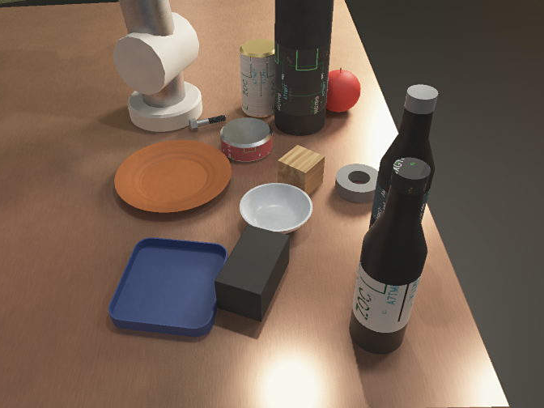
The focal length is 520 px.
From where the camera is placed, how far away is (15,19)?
1299mm

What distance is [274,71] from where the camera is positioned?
884 mm

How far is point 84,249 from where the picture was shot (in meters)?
0.69

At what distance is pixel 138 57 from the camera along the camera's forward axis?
824 millimetres

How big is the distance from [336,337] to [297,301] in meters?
0.07

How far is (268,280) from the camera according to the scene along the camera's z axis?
1.936ft

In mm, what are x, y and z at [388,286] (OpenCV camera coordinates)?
(110, 77, 502)

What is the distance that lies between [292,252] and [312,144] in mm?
249

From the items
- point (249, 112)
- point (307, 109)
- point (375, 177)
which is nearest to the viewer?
point (375, 177)

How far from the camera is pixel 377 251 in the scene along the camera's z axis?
488 mm

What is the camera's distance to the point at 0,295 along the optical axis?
63.2 centimetres

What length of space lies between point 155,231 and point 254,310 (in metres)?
0.20

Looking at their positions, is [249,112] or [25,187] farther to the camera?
[249,112]

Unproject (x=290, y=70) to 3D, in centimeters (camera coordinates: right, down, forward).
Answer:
(2.8, -20.8, 81.6)

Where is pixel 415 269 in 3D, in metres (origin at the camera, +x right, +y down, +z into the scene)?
(0.132, 0.061, 0.491)

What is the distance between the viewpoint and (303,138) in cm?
88.5

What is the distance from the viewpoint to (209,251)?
0.69 m

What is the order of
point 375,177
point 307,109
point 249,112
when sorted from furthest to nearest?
point 249,112
point 307,109
point 375,177

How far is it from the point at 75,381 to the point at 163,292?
142 mm

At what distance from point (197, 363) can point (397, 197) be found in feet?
0.93

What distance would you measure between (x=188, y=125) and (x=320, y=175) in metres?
0.27

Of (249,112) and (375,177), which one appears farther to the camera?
(249,112)

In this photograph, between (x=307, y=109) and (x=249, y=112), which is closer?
(x=307, y=109)
